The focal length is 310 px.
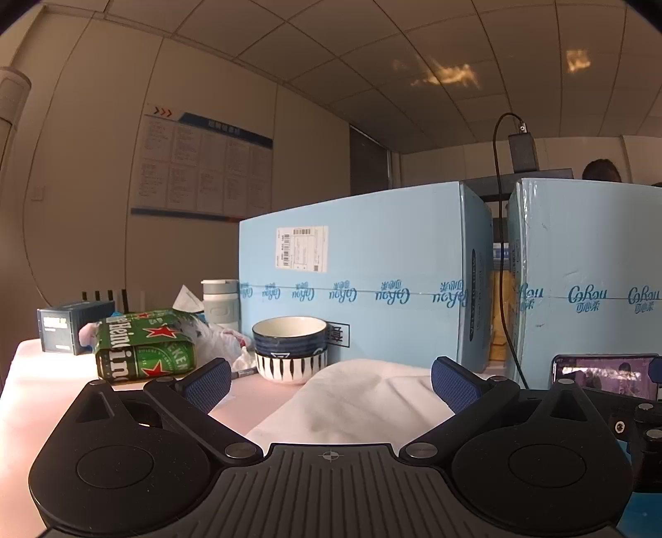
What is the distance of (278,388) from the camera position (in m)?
0.427

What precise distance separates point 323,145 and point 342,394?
3173 mm

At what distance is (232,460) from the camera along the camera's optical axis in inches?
2.16

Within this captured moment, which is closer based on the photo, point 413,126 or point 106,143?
point 106,143

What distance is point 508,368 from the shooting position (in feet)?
1.299

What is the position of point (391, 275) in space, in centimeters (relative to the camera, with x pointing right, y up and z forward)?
(7.9, 1.3, 41.5)

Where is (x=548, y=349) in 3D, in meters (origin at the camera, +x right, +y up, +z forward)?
(0.252, -0.076, 0.292)

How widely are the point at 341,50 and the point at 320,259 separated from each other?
2403 millimetres

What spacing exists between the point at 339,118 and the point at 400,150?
4.440ft

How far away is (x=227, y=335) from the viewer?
0.582 meters

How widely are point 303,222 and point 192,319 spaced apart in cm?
31.5

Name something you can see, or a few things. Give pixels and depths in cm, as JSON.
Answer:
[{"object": "white cloth", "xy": [364, 397], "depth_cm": 31.1}]

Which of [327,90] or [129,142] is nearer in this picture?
[129,142]

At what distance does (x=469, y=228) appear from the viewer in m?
0.356

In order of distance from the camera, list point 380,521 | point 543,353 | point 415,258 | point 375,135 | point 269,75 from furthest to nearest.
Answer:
point 375,135 → point 269,75 → point 415,258 → point 543,353 → point 380,521

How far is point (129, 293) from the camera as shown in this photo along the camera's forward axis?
159.9cm

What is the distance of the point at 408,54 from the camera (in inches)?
78.06

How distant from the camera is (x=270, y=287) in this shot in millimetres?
587
